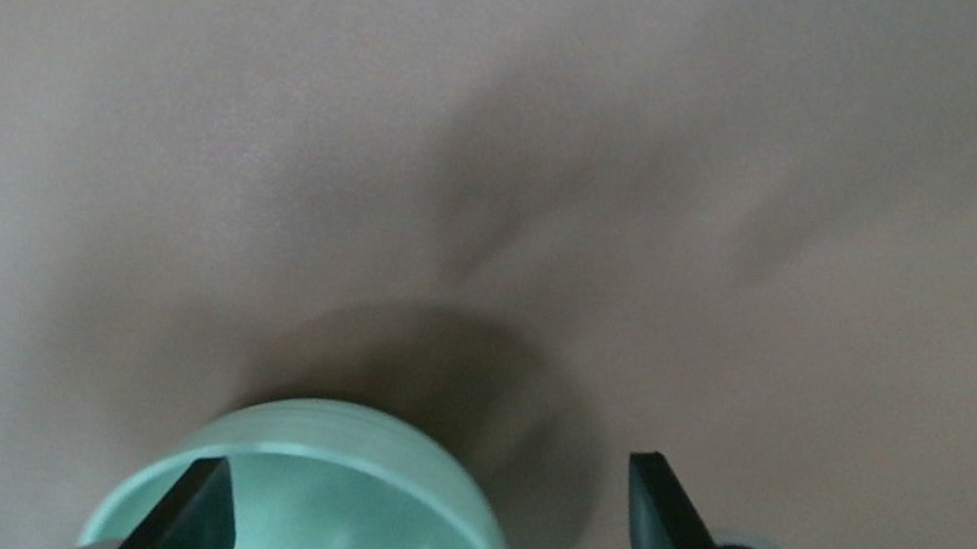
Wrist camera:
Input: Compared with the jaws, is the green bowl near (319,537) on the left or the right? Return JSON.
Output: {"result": "left"}
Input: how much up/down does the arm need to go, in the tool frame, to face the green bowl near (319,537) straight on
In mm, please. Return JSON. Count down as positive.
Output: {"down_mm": 61}
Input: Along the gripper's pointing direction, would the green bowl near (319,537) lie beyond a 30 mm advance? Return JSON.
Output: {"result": true}
